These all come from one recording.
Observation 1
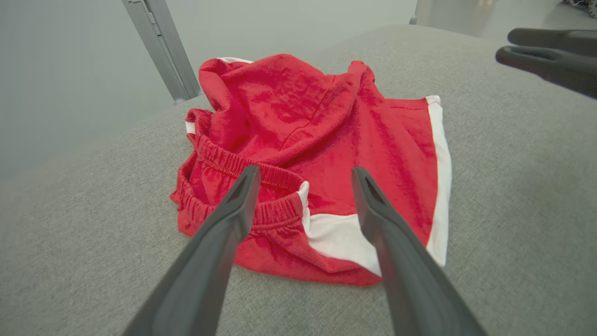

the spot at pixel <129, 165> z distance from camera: 238 mm.
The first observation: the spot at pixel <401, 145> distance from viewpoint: 204 mm.
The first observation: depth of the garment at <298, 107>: 219 mm.
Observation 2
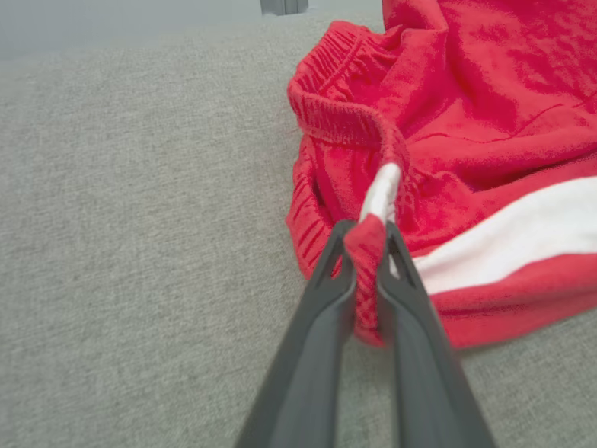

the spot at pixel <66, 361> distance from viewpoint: 136 mm.
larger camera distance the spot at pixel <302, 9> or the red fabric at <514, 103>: The spot at pixel <302, 9>.
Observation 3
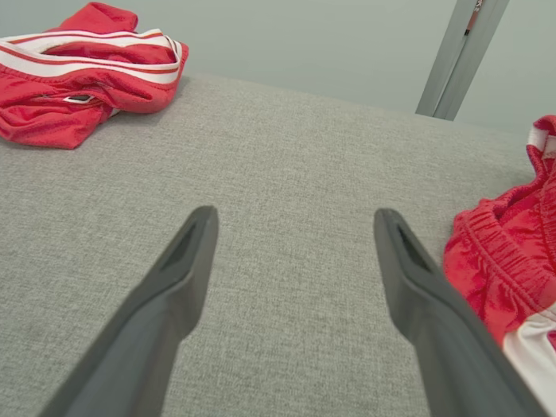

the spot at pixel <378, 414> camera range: 166 mm.
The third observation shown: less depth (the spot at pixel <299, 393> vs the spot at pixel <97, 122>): The spot at pixel <299, 393>.
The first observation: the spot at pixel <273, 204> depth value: 140 mm.
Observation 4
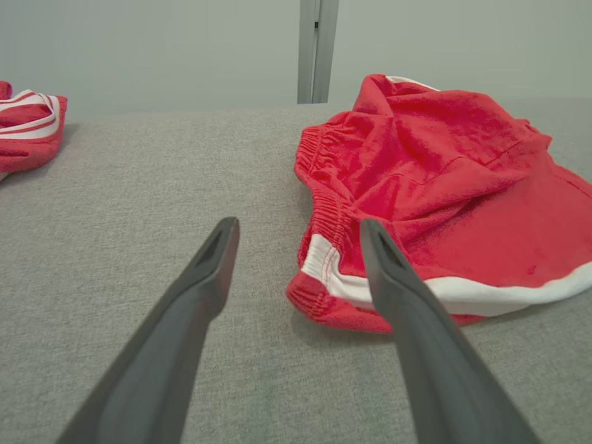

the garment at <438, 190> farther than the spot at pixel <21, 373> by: 58 mm.
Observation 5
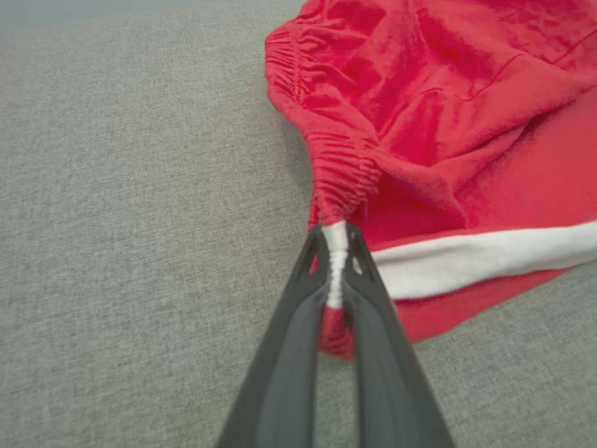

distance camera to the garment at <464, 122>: 149 mm.
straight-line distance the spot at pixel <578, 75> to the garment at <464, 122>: 73 mm.
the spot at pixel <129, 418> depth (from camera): 112 mm.
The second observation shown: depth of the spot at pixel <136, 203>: 175 mm.
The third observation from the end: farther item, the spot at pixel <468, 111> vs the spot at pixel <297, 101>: The spot at pixel <468, 111>.
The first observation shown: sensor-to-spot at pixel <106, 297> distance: 147 mm.
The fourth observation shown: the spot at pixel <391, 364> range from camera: 159 mm.
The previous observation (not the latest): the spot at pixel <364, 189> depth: 224 mm.
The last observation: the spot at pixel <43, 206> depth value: 157 mm.
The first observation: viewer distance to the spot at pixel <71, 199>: 212 mm.
